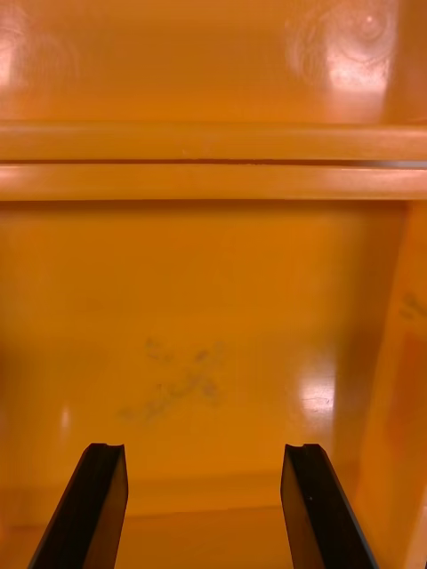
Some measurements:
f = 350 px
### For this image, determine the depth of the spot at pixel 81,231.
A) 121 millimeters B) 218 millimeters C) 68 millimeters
B

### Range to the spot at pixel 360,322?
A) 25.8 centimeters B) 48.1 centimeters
A

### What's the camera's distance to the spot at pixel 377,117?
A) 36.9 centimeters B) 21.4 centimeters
B

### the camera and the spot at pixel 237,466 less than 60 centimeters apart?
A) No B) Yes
B

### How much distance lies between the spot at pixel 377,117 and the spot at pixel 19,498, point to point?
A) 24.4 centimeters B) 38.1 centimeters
B

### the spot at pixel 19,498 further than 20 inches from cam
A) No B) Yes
A

